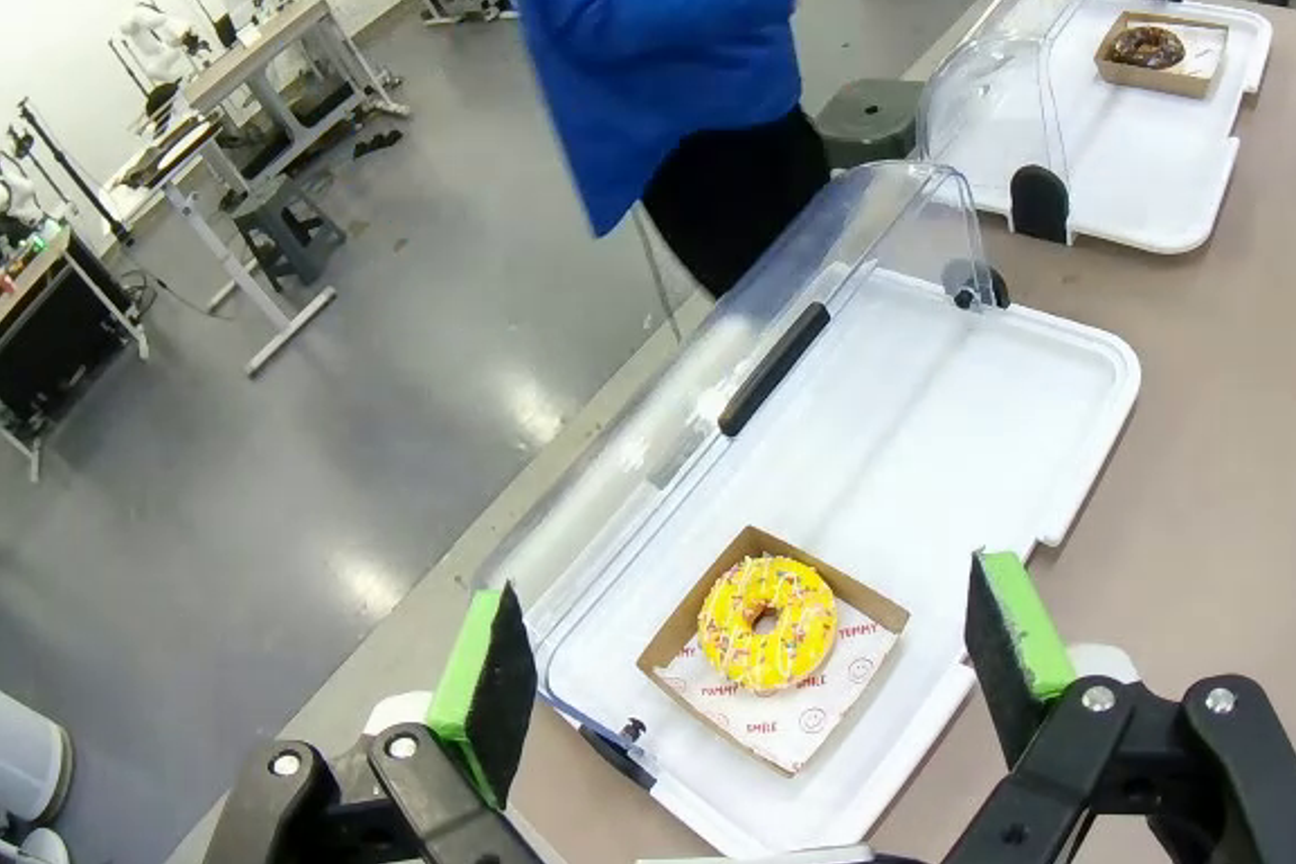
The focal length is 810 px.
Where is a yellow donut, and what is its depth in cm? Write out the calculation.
Location: (788, 588)
Edge pixels: (720, 671), (817, 574)
Apparent size = sqrt((817 - 720)^2 + (671 - 574)^2) = 137 px
Actual size ≈ 9.1 cm
Distance from the camera = focal length * actual size / apparent size = 810 * 9.1 / 137 = 53.8 cm
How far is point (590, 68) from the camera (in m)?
0.753
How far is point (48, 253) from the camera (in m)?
3.146
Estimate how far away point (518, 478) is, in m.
2.041
